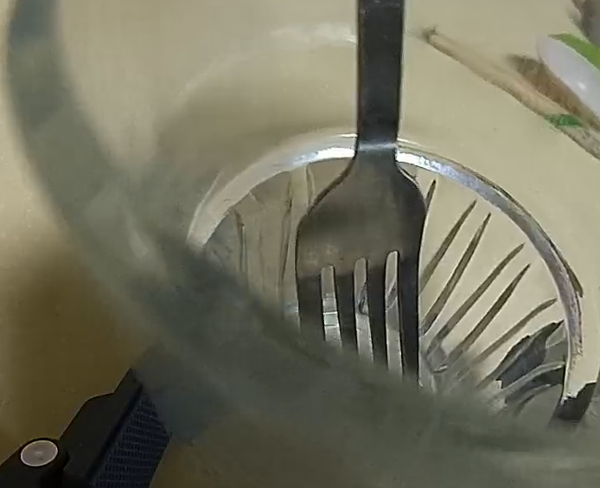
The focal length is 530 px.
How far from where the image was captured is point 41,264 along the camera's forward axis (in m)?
0.14

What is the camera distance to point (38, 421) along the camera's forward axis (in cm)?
11.3

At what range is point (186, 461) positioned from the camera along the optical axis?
0.374 ft

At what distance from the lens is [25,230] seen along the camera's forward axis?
5.61 inches

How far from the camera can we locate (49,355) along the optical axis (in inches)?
4.86

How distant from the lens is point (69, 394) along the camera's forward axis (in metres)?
0.12

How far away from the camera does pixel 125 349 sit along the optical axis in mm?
128

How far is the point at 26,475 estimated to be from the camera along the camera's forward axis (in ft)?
0.23

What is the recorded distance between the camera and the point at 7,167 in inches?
6.07
